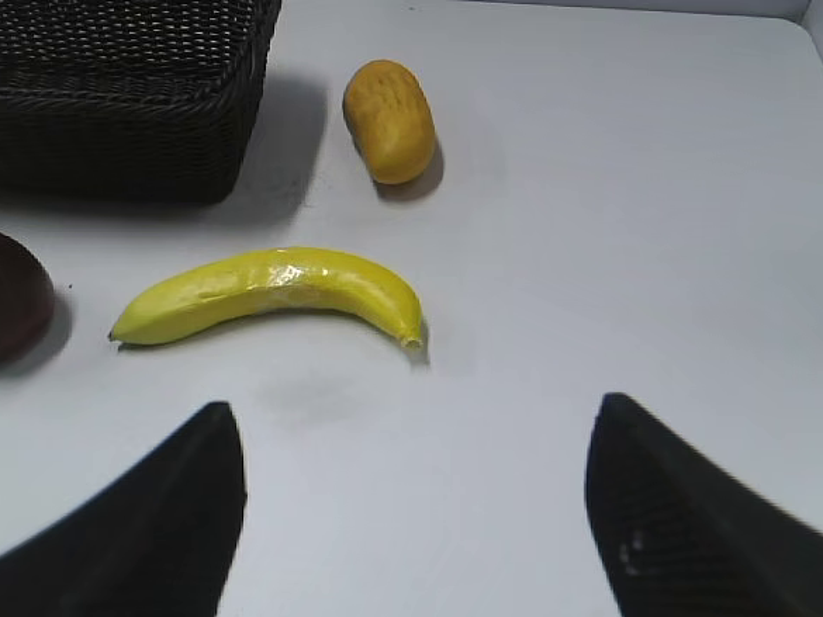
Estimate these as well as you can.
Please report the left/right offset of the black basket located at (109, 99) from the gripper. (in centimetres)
18.5 centimetres to the left
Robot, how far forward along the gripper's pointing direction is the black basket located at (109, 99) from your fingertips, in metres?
~0.351 metres
